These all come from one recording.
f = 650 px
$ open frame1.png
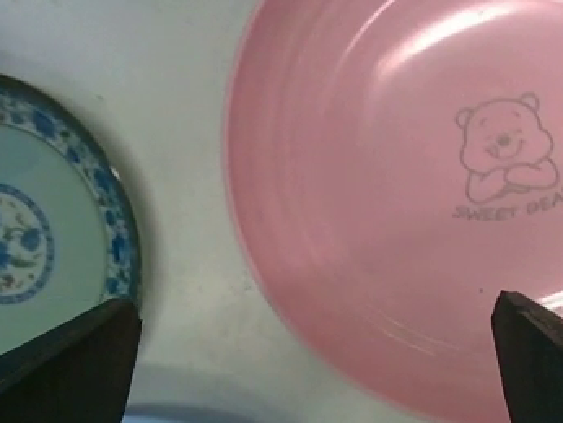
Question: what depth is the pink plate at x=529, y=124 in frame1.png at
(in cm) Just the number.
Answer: 22.7

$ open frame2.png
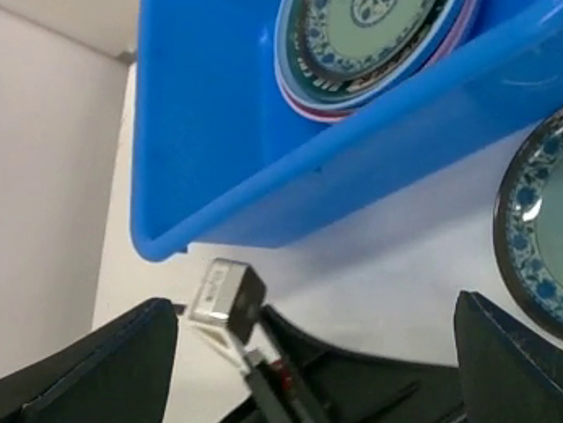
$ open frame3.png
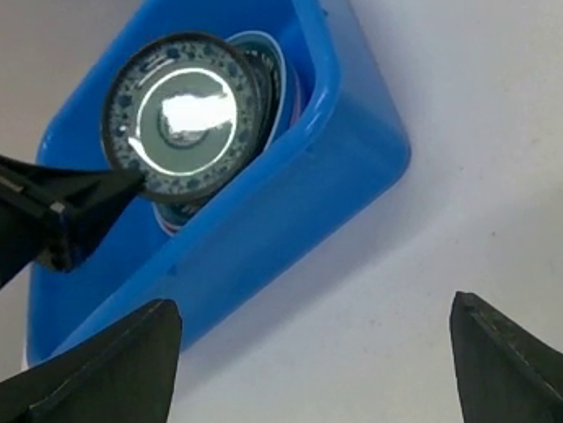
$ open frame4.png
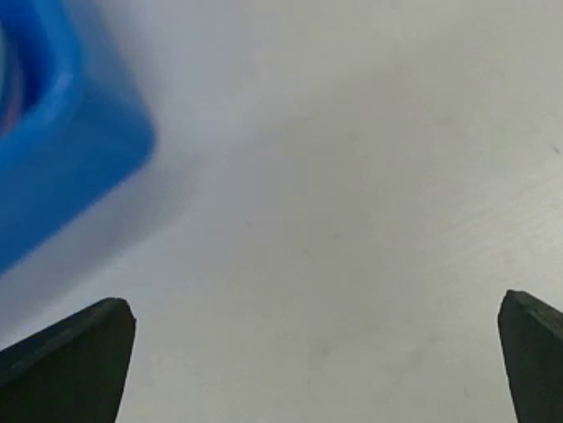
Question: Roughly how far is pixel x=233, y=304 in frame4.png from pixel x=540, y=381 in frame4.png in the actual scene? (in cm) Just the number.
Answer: 30.8

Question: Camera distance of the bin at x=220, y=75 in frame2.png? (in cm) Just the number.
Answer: 61.9

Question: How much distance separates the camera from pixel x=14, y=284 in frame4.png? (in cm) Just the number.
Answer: 49.0

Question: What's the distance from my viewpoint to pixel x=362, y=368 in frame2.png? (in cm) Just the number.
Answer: 30.5

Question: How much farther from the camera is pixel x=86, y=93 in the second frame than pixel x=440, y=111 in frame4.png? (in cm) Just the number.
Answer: 58.5

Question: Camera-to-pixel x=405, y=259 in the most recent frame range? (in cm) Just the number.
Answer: 37.2

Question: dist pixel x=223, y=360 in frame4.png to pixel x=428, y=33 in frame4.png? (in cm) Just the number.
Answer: 24.2

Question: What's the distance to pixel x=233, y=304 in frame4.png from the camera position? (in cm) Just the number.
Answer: 41.1

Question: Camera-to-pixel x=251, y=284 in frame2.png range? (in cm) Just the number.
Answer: 38.1

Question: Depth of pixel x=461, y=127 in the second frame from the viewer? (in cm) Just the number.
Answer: 38.1

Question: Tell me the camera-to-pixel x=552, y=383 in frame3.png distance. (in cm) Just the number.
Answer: 8.6

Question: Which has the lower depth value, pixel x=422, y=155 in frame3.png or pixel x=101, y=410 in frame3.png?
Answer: pixel x=101, y=410 in frame3.png

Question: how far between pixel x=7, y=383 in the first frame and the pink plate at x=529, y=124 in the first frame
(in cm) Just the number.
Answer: 19.3

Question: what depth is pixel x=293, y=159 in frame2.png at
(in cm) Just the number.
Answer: 37.3

